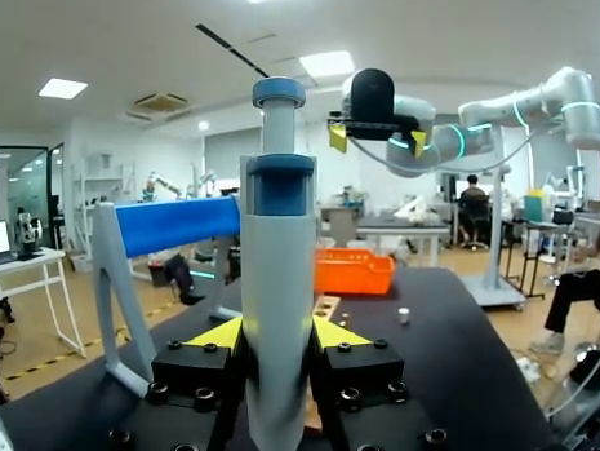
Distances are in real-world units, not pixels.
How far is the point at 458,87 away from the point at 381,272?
4.103 meters

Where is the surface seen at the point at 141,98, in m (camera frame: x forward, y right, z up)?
(3.353, -2.391, 1.937)

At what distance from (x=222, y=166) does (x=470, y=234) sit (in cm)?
544.1

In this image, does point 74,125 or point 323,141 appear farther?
point 323,141

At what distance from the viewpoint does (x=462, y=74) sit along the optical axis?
9.805 feet

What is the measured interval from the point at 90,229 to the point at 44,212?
67.64 inches

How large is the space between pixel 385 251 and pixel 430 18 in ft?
8.627

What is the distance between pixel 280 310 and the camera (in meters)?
0.090

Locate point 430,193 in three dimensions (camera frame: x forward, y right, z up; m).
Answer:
(5.094, 2.649, 0.626)

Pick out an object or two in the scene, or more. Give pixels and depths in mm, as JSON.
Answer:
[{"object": "pipette", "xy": [275, 282], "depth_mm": 88}]

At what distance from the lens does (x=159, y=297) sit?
2558 mm

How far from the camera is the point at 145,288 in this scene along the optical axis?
278.3 centimetres

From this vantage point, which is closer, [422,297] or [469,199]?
[422,297]

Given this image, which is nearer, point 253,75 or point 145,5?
point 145,5

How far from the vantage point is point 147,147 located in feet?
15.893

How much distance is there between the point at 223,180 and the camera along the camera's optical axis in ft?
20.321

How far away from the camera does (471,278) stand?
7.994ft

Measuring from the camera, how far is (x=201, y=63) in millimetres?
2707
